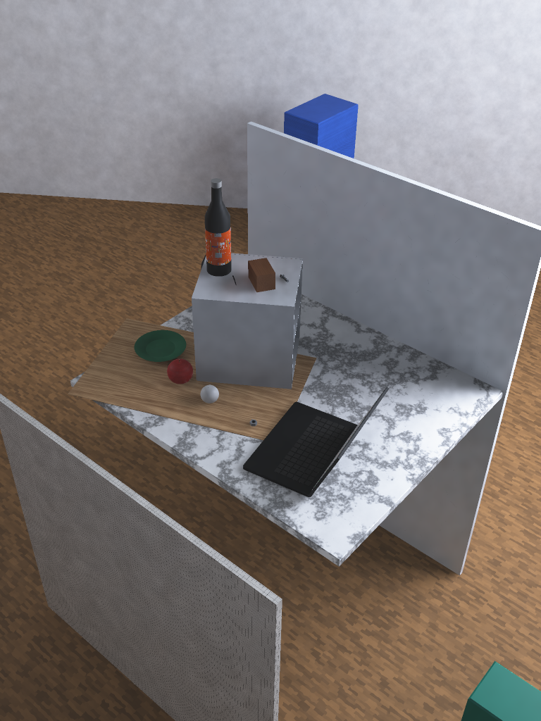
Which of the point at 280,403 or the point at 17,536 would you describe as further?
the point at 17,536

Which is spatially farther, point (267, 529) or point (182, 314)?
point (267, 529)

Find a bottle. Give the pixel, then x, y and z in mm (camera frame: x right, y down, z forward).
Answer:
(218, 234), at (-154, -371, 2422)

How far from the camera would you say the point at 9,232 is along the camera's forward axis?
16.933ft

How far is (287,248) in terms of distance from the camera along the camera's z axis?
9.663ft

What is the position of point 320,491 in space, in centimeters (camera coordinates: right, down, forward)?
(13.7, 36.0, 227.1)

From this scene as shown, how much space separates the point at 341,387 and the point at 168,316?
6.769 ft

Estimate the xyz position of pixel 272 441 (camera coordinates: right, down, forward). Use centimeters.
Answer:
(0.7, 23.6, 239.7)

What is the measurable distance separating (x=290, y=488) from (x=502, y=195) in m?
3.515

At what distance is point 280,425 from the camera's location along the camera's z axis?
2.450 meters

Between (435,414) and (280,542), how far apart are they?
1.078m

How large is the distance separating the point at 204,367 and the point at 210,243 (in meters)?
0.392

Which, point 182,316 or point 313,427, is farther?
point 182,316

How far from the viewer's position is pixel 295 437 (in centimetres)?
241.2

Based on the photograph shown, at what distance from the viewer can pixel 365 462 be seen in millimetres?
2356

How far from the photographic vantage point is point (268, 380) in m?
2.586

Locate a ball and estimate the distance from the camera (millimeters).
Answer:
(209, 393), 2503 millimeters

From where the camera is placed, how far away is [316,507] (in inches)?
87.62

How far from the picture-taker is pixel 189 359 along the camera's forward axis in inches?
106.56
